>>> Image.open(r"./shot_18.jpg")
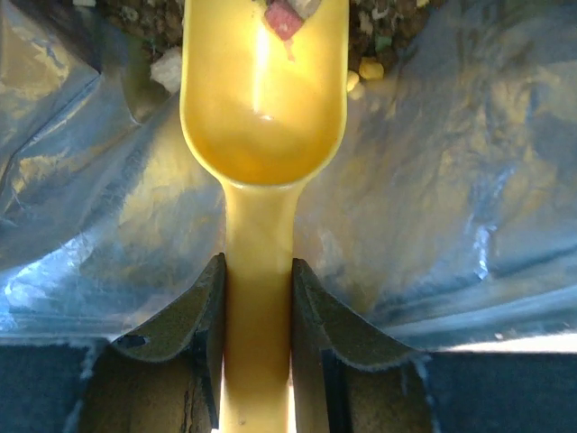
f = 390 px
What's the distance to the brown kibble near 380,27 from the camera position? approx. 19cm
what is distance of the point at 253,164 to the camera approx. 13cm
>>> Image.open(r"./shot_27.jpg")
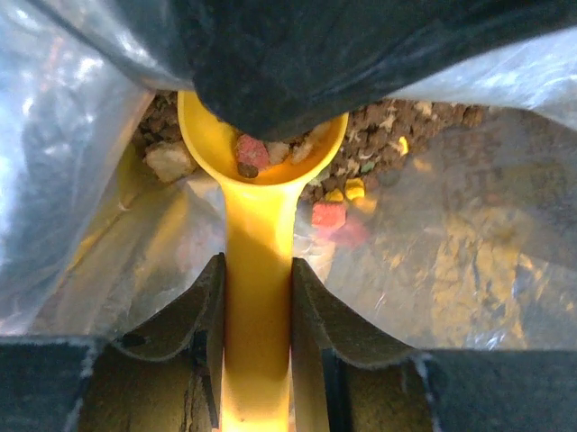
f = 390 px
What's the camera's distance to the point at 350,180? approx. 18cm
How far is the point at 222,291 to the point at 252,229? approx. 2cm
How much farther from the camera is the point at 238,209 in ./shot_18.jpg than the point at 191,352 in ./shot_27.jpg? 6cm
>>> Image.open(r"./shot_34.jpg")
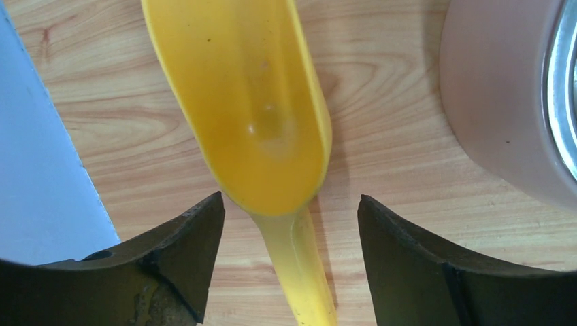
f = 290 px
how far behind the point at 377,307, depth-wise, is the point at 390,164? approx. 4cm
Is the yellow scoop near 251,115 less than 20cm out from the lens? yes
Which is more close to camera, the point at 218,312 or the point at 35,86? the point at 35,86
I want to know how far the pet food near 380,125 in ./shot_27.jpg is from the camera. approx. 16cm
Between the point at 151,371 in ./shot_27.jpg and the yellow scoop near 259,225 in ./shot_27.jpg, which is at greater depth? the yellow scoop near 259,225 in ./shot_27.jpg
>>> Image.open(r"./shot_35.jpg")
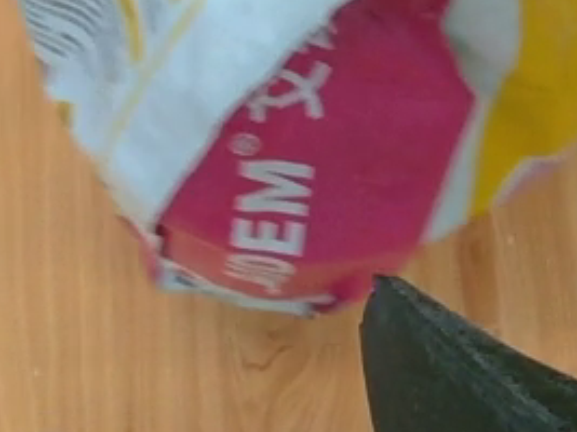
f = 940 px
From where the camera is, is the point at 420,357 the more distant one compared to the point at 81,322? no
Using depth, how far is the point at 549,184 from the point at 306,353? approx. 13cm
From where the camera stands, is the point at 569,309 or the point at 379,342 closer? the point at 379,342
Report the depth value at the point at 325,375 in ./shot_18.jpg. approx. 6cm
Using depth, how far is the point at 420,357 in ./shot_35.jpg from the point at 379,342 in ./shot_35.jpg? approx. 2cm
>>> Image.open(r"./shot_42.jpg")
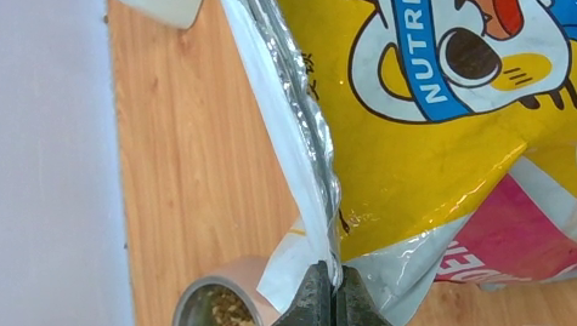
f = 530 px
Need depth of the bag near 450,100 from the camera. approx. 18cm
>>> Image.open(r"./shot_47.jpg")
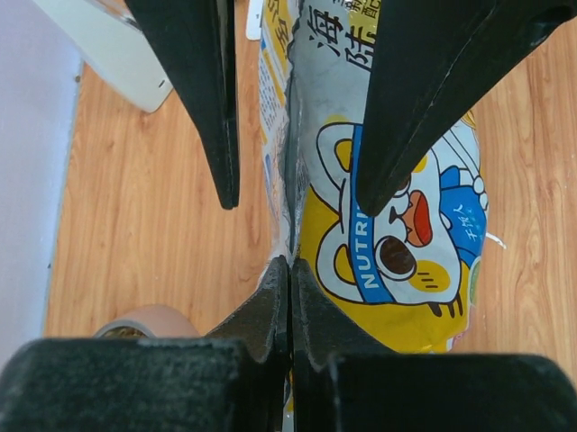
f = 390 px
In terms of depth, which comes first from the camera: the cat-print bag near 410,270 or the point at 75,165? the cat-print bag near 410,270
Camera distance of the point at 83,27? approx. 44cm
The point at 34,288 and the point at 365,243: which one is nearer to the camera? the point at 365,243
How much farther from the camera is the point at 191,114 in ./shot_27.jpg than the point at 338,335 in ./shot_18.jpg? 3cm
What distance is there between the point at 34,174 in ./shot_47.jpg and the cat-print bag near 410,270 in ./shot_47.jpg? approx. 61cm
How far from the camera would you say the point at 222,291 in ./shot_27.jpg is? approx. 11cm
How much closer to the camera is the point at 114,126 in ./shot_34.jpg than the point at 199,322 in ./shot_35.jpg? 28cm
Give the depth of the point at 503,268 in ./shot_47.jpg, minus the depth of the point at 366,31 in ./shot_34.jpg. 21cm
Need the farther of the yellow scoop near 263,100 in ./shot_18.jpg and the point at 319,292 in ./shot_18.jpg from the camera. the yellow scoop near 263,100 in ./shot_18.jpg
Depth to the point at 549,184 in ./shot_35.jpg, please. approx. 40cm
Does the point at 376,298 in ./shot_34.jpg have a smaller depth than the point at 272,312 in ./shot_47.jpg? no
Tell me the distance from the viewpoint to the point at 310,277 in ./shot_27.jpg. approx. 12cm
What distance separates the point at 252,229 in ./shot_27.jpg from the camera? approx. 12cm
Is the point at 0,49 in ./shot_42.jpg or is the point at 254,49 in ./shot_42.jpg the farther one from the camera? the point at 0,49 in ./shot_42.jpg
